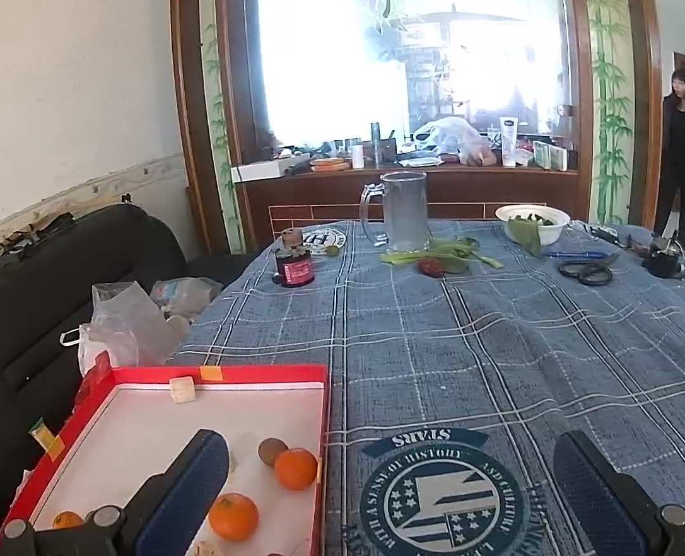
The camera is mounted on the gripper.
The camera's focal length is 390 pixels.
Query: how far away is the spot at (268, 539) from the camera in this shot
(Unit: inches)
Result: Roughly 8.5 in
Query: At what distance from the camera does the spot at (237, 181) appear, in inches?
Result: Roughly 53.5 in
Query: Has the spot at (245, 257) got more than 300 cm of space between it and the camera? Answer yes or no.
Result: No
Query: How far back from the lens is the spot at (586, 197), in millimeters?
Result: Roughly 1022 mm
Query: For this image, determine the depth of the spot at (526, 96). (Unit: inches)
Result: Roughly 43.2 in
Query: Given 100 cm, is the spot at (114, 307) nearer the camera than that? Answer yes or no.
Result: Yes
